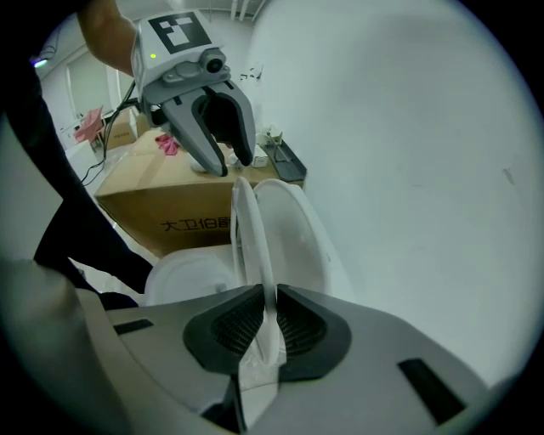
Query: Tell me the depth offset from pixel (x=334, y=211) to pixel (x=179, y=220). A rough figure will do.
Result: Pixel (x=179, y=220) is 11 cm farther back.
Query: Which of these two is further from the camera: pixel (x=178, y=121), pixel (x=282, y=172)?
Result: That would be pixel (x=282, y=172).
Query: what is distance between pixel (x=282, y=172) and pixel (x=334, y=211)
A rough figure will do.
Result: About 27 cm, straight-line.
Query: Going by depth from the camera, is pixel (x=371, y=256) the nearer one relative to pixel (x=303, y=183)?
Result: Yes
